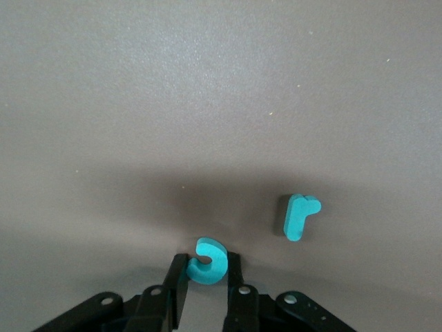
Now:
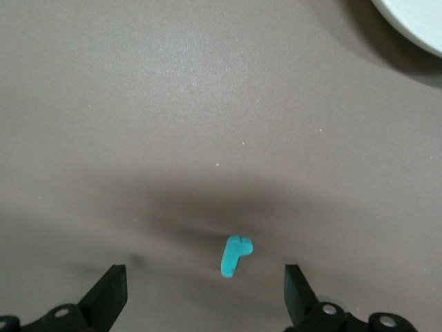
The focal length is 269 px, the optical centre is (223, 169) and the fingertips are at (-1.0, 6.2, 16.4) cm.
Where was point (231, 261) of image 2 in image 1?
[297, 222]
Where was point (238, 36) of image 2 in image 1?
out of view
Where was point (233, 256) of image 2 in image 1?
[300, 217]
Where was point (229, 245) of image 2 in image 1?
[294, 204]
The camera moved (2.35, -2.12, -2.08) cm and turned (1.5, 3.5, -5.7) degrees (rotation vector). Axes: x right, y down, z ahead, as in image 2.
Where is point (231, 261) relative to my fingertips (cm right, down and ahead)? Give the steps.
Same point in image 1: (297, 222)
Lens distortion: small
Without the rotation = (297, 222) rotated by (-1.5, -3.5, 5.7) degrees = (274, 235)
Shift in x = 274 − 231 = 43 px
Pixels from centre = 274 − 223 = 51 px
Depth = (focal length × move right − pixels from centre × move ahead) ÷ shift = (269 × 2.35 − 51 × (-2.08)) ÷ 43 = (632.15 − (-106.08)) ÷ 43 = 738.23 ÷ 43 = 17.2 cm
Right of the camera = (x − centre x) × depth ÷ focal length = (231 − 223) × 17.2 ÷ 269 = 0.5 cm
Down from the camera = (y − centre y) × depth ÷ focal length = (261 − 169) × 17.2 ÷ 269 = 5.9 cm
From the fingertips = (right, down, depth) − fingertips = (0.5, 5.9, 17.2) − (-1.0, 6.2, 16.4) = (1.5, -0.3, 0.8) cm
If I closed now, would that point be between the fingertips? maybe
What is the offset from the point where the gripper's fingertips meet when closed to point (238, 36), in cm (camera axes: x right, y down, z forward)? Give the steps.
Same point in image 1: out of view, so can't triangulate
Depth by eye ≈ 15.9 cm
Right of the camera = (x − centre x) × depth ÷ focal length = (238 − 223) × 15.9 ÷ 269 = 0.9 cm
Down from the camera = (y − centre y) × depth ÷ focal length = (36 − 169) × 15.9 ÷ 269 = -7.9 cm
From the fingertips = (right, down, depth) − fingertips = (0.9, -7.9, 15.9) − (-1.0, 6.2, 16.4) = (1.9, -14.1, -0.5) cm
If I closed now, would that point be between the fingertips? no
